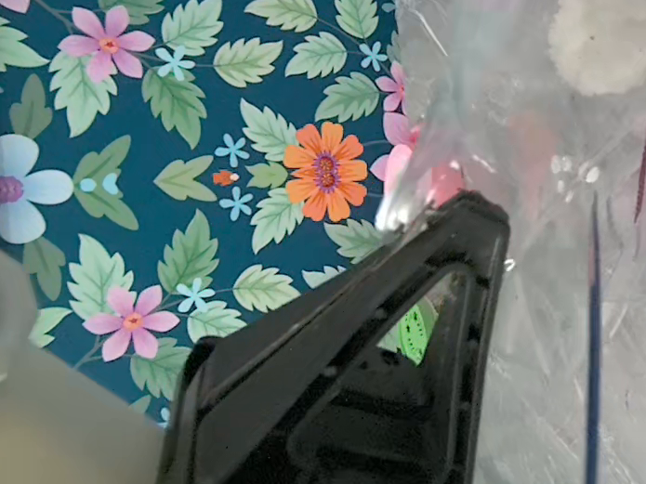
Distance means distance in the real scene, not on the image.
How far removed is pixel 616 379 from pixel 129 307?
0.489 meters

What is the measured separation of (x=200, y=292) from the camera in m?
0.739

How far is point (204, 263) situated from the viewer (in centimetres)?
74.0

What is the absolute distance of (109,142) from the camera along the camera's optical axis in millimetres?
716

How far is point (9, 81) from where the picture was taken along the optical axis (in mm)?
694

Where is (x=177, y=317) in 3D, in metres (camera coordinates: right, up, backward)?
(-0.127, -0.067, -0.735)

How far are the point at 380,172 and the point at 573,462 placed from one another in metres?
0.416

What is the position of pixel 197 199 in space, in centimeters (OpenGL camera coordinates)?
(-11.3, 4.4, -73.6)

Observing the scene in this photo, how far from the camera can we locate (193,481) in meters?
0.154

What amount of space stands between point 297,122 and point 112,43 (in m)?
0.179

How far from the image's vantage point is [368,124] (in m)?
0.778

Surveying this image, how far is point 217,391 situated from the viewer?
0.168m

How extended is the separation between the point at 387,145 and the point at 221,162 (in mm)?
180

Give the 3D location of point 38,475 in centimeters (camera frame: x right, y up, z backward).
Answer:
(-5.0, -4.2, -15.6)

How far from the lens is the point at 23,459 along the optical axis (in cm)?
15.6

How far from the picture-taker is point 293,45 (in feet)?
2.481
